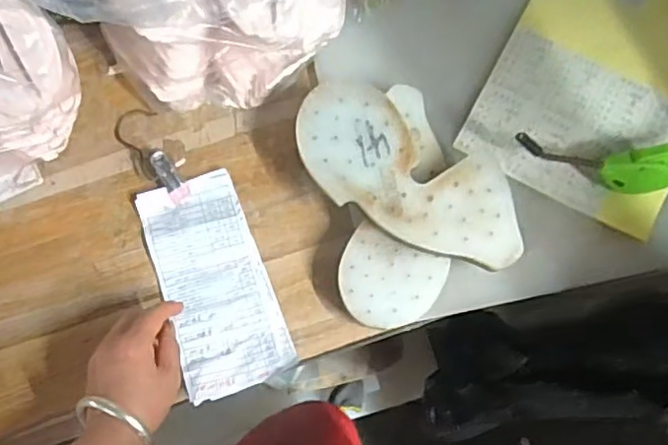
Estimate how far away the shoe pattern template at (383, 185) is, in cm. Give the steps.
Edges: (301, 103), (521, 255)
Real size ≈ 23.3 cm
Size in the image = √((521 − 301)² + (255 − 103)²) = 267 px
Focal length ≈ 620 px
Distance from the camera = focal length × real size / size in the image = 620 × 23.3 / 267 = 54.1 cm
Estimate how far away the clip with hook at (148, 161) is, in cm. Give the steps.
Edges: (129, 110), (183, 200)
Real size ≈ 9.9 cm
Size in the image = √((183 − 129)² + (200 − 110)²) = 105 px
Distance from the camera = focal length × real size / size in the image = 620 × 9.9 / 105 = 58.5 cm
